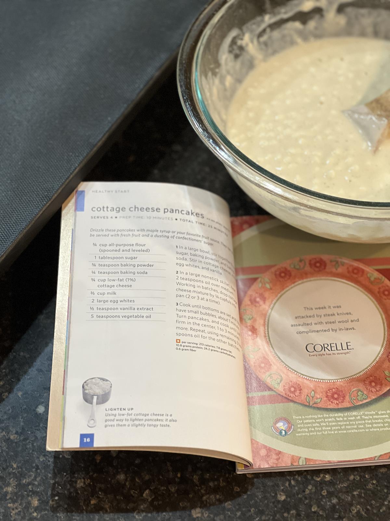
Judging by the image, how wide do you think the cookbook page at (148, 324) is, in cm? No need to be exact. 12 cm
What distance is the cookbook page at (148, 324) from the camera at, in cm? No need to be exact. 50 cm
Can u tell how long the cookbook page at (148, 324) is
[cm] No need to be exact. 18 cm
